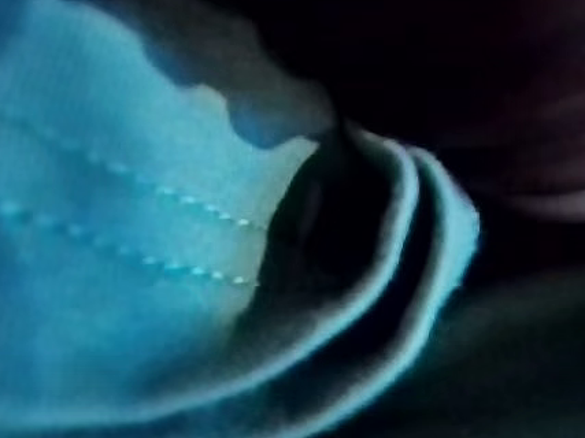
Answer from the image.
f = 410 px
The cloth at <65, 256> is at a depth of 0.055 meters.
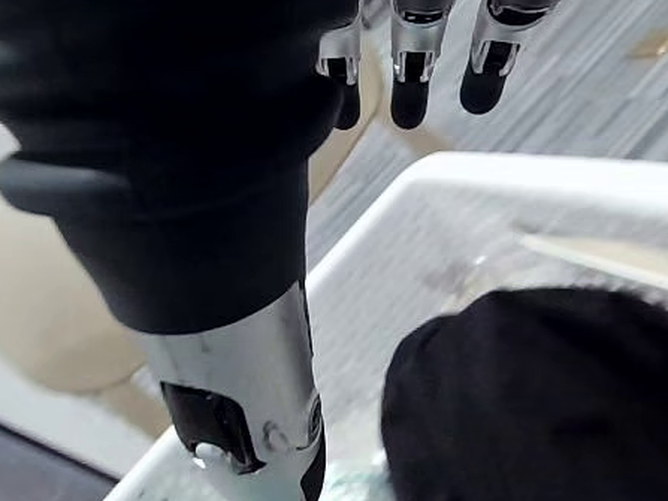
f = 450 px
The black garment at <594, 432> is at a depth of 0.201 meters.
